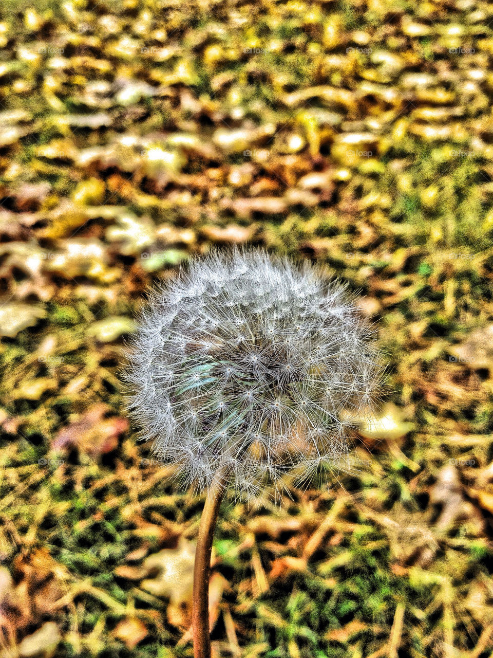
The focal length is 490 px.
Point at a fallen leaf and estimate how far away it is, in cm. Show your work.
Position in the image: (92, 432)
Endpoints: (52, 443), (127, 422)
Size in the image = √((127 - 52)² + (443 - 422)²) = 78 px
Real size ≈ 6.0 cm
Depth = focal length · real size / size in the image = 490 · 6.0 / 78 = 37.7 cm
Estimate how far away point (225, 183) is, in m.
0.402
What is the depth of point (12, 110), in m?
0.412
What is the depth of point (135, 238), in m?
0.397
